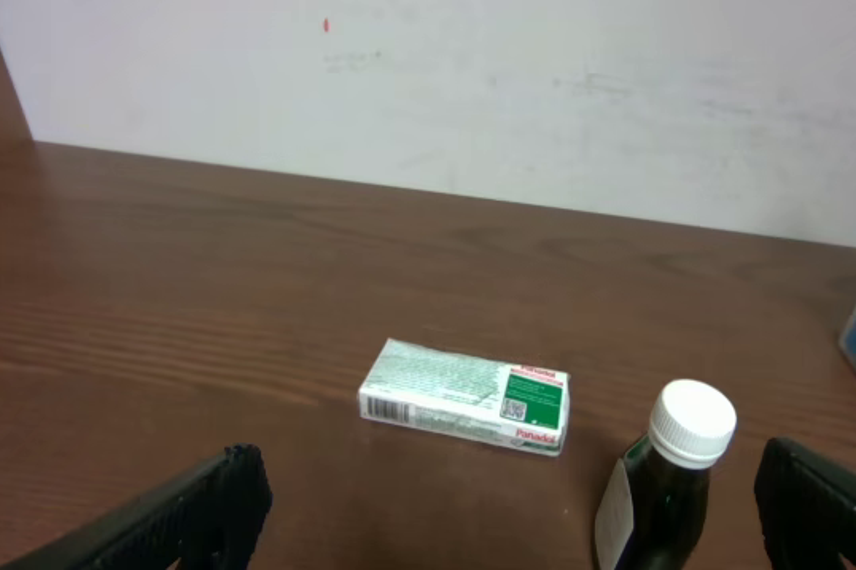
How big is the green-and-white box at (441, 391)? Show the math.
Real size ≈ 12.1 cm
Endpoints: (366, 377), (566, 415)
Apparent size = √((566 − 366)² + (415 − 377)²) = 204 px
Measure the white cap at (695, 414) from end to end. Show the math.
Real size ≈ 3.4 cm
Endpoints: (672, 462), (710, 385)
Apparent size = √((710 − 672)² + (462 − 385)²) = 86 px
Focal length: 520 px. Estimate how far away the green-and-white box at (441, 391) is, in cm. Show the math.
Depth = focal length × real size ÷ apparent size = 520 × 12.1 ÷ 204 = 30.8 cm
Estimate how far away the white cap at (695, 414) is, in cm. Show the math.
Depth = focal length × real size ÷ apparent size = 520 × 3.4 ÷ 86 = 20.6 cm
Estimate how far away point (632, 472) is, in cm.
22.1
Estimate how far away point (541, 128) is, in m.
0.576
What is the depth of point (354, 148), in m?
0.602
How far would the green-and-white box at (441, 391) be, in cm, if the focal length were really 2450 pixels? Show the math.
Depth = focal length × real size ÷ apparent size = 2450 × 12.1 ÷ 204 = 145.3 cm
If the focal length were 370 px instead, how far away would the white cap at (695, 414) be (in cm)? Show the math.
Depth = focal length × real size ÷ apparent size = 370 × 3.4 ÷ 86 = 14.6 cm
